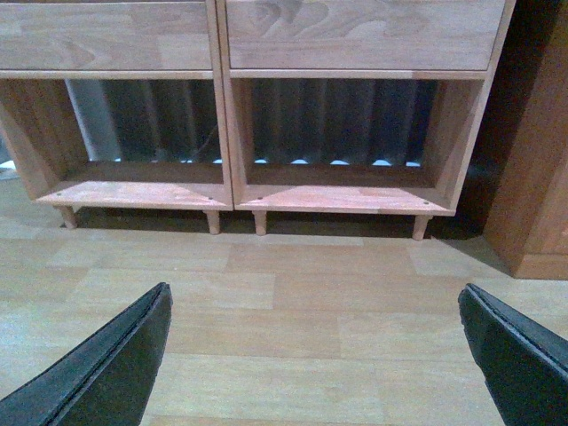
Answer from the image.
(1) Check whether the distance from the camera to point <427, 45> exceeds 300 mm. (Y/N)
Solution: Y.
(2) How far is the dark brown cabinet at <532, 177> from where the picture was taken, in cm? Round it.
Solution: 80
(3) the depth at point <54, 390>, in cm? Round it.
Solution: 6
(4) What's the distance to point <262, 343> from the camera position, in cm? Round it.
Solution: 74
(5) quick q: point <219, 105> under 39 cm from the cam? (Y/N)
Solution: N.
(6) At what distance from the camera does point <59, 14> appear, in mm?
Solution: 751
